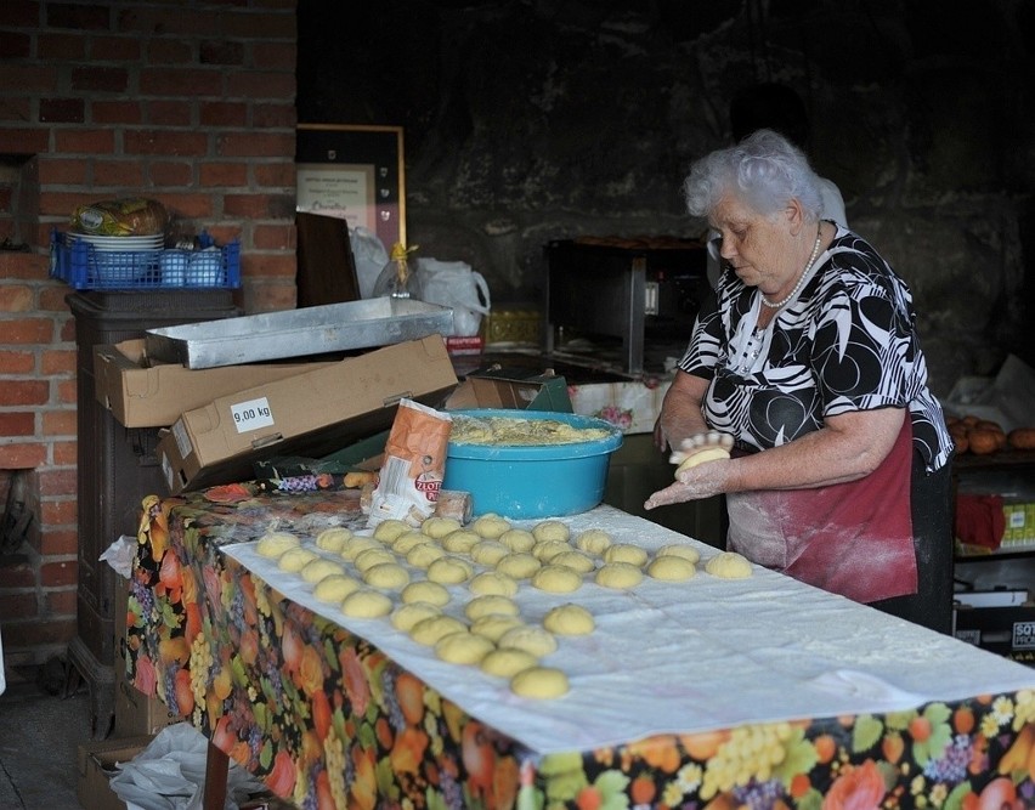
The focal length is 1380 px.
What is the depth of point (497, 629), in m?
2.08
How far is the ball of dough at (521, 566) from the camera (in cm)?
242.8
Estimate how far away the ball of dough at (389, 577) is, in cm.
235.7
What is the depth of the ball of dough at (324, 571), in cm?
240.4
